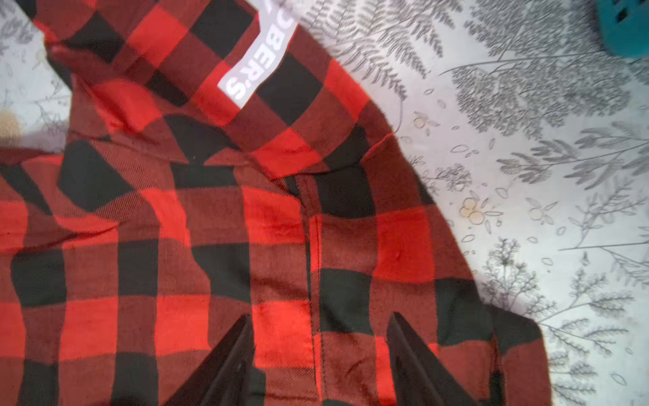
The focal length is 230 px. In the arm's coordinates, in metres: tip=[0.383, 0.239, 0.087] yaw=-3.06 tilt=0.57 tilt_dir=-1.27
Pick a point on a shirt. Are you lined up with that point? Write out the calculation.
Shirt: at (210, 228)
Where the gripper would land: (330, 285)
Error right in the picture: about -0.080 m
Error up in the picture: about 0.036 m
Picture right, in the arm's axes = (cos(yaw), sin(yaw)) = (cos(-3.06), sin(-3.06)) = (-0.997, -0.082)
Picture up, in the arm's axes = (-sin(yaw), cos(yaw)) = (0.082, -0.997)
Move = error right * picture right + error up * picture up = -0.080 * (-0.997, -0.082) + 0.036 * (0.082, -0.997) = (0.083, -0.029) m
New position = tip + move = (0.383, 0.239) + (0.083, -0.029) = (0.466, 0.210) m
Length of the move = sqrt(0.083^2 + (-0.029)^2) = 0.088 m
Lined up (within 0.02 m)? 0.088 >= 0.02, so no
